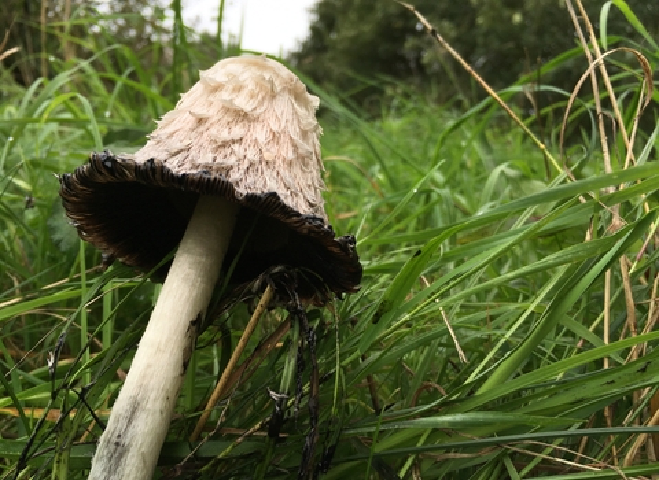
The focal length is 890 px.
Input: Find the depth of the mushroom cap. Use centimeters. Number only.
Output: 20.7
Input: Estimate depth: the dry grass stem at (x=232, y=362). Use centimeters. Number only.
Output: 22.4
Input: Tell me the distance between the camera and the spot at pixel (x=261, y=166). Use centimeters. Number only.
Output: 21.0
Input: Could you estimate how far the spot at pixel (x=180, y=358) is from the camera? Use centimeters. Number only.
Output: 21.3
